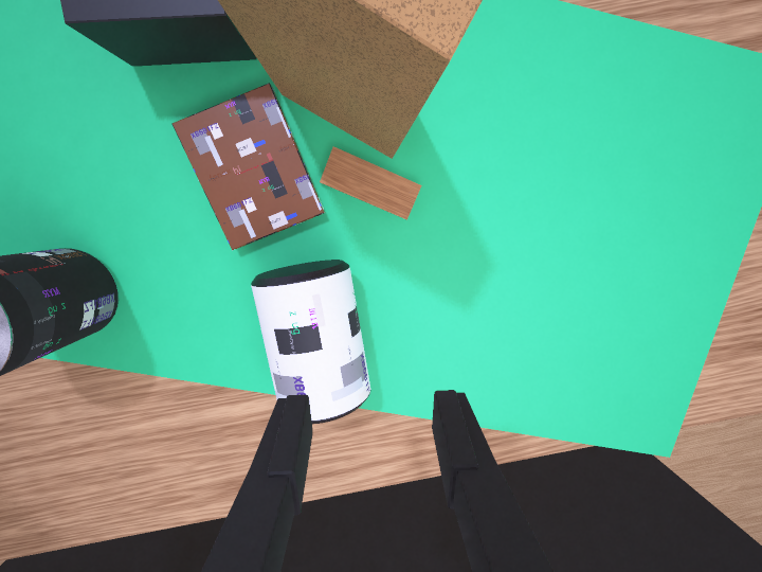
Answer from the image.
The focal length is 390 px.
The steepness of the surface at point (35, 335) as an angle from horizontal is 90°.
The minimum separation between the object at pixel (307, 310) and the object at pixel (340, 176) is 5.2 centimeters.
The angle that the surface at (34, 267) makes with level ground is 90°.
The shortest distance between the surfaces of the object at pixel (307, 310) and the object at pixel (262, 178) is 2.7 centimeters.
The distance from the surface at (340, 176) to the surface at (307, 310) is 11.7 centimeters.
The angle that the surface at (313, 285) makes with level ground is 20°.
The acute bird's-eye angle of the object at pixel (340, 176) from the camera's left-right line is 23°.
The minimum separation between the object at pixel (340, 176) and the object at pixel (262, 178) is 0.6 centimeters.
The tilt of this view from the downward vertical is 11°.
